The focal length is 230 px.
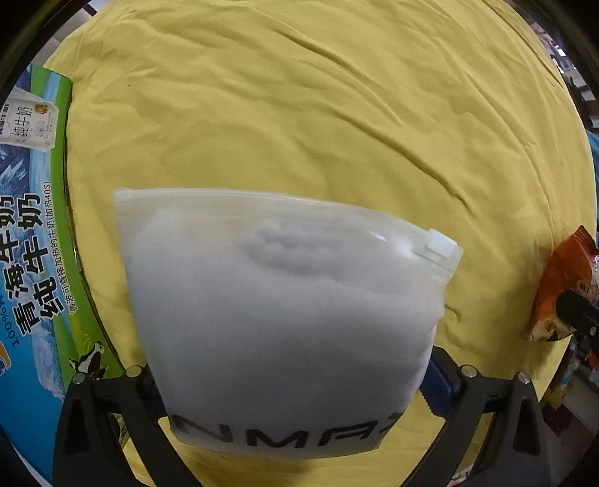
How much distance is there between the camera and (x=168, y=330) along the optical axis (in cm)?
4.9

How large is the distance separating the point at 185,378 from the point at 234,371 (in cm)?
1.5

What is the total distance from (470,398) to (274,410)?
2.50 inches

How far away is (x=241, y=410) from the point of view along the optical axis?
0.172 ft

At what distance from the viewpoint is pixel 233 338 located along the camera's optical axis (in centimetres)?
4.9

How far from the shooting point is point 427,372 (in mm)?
71

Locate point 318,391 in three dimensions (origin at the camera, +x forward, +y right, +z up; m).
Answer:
(0.053, 0.005, -0.036)

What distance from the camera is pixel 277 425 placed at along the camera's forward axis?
5.4 centimetres

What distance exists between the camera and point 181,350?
0.049 m

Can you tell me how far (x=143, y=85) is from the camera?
0.086m

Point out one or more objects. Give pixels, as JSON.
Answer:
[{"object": "frosted zip pouch", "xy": [277, 311]}]

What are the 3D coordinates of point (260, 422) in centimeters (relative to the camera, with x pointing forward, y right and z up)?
(5.4, -1.2, -4.9)

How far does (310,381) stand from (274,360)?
0.037 ft

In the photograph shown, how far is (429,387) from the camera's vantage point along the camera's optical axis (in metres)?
0.068

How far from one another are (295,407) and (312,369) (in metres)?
0.014
